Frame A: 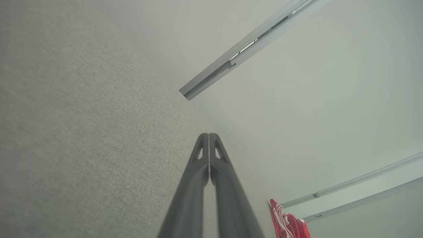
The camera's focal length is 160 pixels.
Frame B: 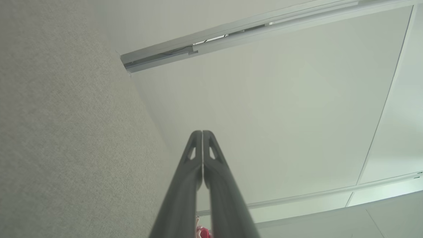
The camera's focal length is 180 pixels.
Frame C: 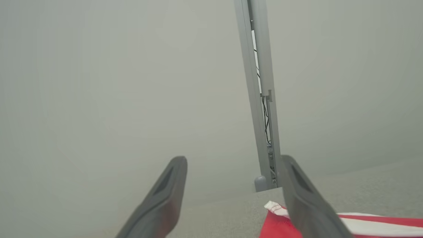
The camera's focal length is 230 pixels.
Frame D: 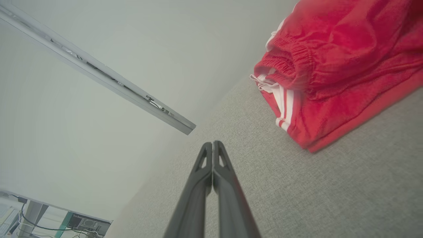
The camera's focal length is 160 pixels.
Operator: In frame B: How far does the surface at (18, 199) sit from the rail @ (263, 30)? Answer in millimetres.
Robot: ~677 millimeters.
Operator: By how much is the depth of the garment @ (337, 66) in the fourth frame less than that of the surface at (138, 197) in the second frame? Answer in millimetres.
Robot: 108 millimeters.
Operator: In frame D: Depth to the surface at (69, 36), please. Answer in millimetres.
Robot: ~530 millimeters.
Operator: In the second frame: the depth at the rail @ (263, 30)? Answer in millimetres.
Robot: ~604 millimeters.
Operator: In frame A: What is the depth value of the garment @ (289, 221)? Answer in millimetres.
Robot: ~464 millimeters.
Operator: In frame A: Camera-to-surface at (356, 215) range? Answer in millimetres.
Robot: ~1004 millimeters.
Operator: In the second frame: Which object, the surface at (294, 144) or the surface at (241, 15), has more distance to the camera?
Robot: The surface at (294, 144).
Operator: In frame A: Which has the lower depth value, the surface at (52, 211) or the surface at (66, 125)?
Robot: The surface at (52, 211).
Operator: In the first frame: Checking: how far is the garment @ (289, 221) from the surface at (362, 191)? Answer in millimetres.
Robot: ~935 millimeters.
